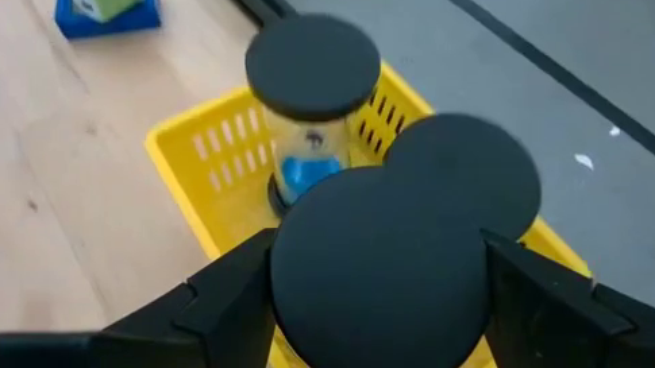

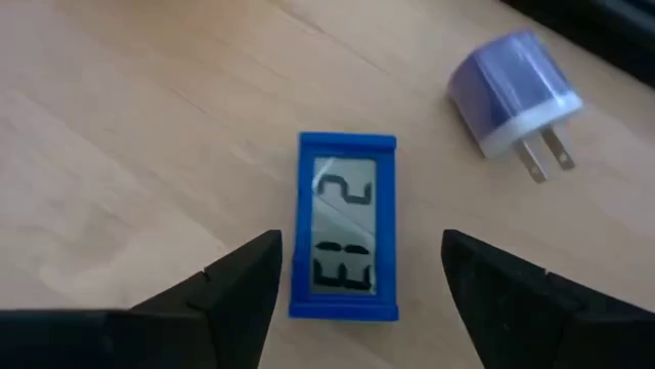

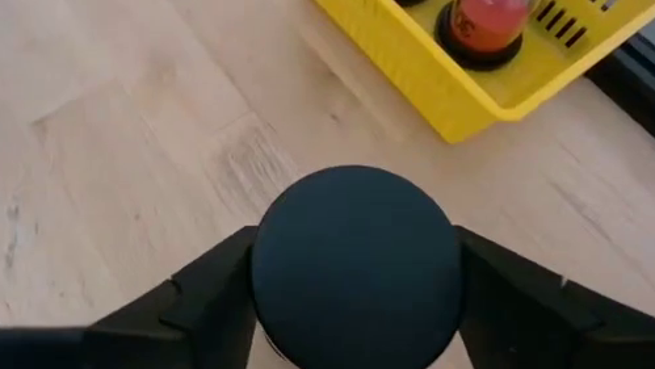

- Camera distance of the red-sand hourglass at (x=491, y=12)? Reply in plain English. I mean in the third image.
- The red-sand hourglass at (x=491, y=12) is at a depth of 19.7 cm.
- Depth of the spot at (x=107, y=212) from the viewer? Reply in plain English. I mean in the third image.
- The range from the camera to the spot at (x=107, y=212) is 18.7 cm.
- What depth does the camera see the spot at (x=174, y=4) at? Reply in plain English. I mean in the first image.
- The distance between the lens and the spot at (x=174, y=4) is 30.2 cm.
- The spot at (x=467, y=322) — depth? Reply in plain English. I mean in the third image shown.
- The spot at (x=467, y=322) is at a depth of 9.3 cm.
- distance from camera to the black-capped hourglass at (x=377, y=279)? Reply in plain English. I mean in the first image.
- The distance between the lens and the black-capped hourglass at (x=377, y=279) is 8.9 cm.
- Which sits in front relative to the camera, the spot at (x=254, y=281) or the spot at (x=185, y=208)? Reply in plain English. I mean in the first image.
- Of the two, the spot at (x=254, y=281) and the spot at (x=185, y=208), the one nearest the camera is the spot at (x=254, y=281).
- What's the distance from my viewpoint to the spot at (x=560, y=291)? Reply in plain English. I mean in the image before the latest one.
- Judging by eye, the spot at (x=560, y=291) is 6.5 cm from the camera.
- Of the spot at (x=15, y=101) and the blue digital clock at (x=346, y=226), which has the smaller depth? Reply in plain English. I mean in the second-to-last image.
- In the depth comparison of the spot at (x=15, y=101) and the blue digital clock at (x=346, y=226), the closer one is the blue digital clock at (x=346, y=226).
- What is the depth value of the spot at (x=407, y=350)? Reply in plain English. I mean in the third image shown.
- From the lens, the spot at (x=407, y=350) is about 8.5 cm away.
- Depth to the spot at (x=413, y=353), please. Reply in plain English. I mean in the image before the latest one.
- From the lens, the spot at (x=413, y=353) is about 11.5 cm away.
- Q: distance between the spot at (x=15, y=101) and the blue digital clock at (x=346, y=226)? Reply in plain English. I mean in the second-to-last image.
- The estimated distance from the blue digital clock at (x=346, y=226) to the spot at (x=15, y=101) is 14.5 cm.
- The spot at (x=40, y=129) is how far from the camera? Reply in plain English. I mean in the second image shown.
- The scene depth at the spot at (x=40, y=129) is 13.2 cm.
